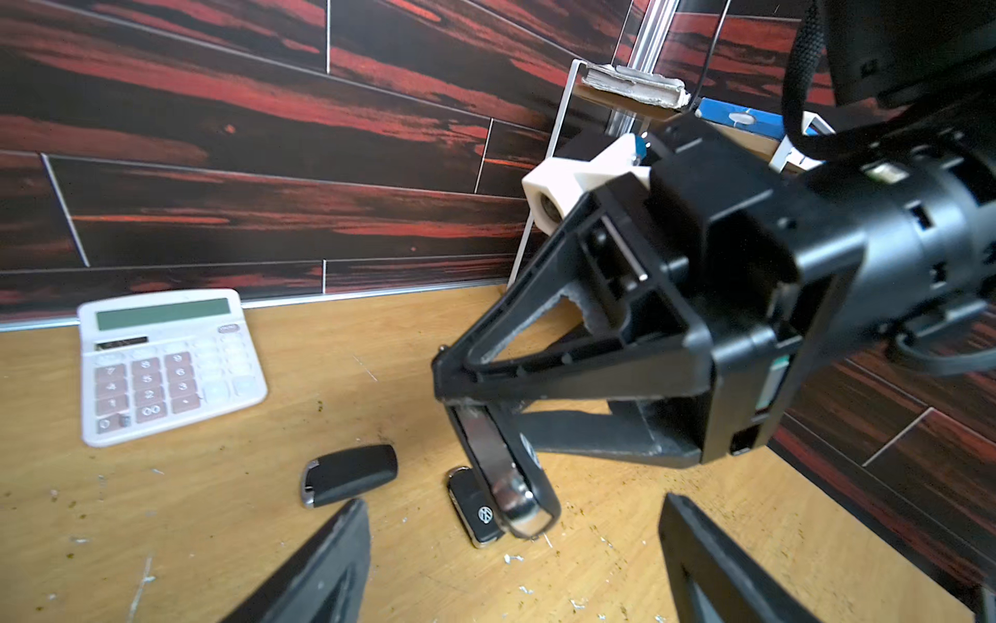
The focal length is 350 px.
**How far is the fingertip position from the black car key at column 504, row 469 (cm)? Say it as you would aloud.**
one centimetre

